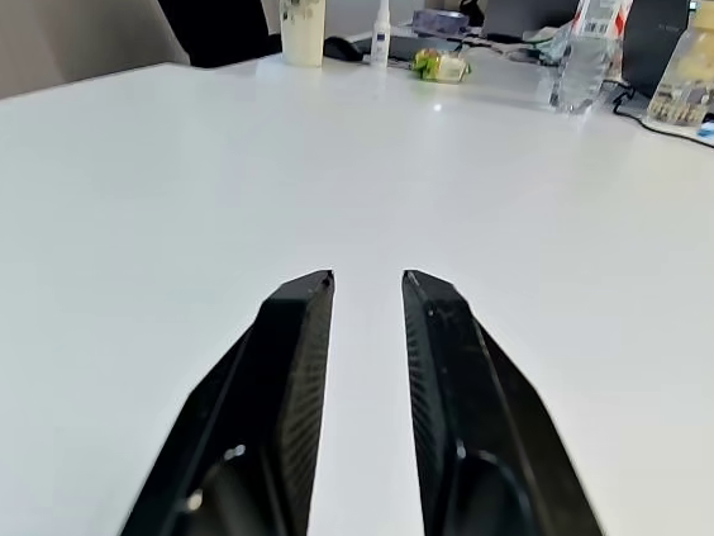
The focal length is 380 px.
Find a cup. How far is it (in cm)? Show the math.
Pixel: (303, 15)
Edges: (280, 13), (324, 13)
Size in the image = 324 - 280 = 44 px
True size ~ 7.0 cm
Depth = focal length * true size / size in the image = 380 * 7.0 / 44 = 60.5 cm
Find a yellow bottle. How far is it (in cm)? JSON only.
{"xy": [699, 48], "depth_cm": 51.5}
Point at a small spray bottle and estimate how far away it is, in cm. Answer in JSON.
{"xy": [381, 29], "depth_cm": 68.2}
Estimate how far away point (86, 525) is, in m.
0.11
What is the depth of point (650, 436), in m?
0.15
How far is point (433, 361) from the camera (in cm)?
6.2
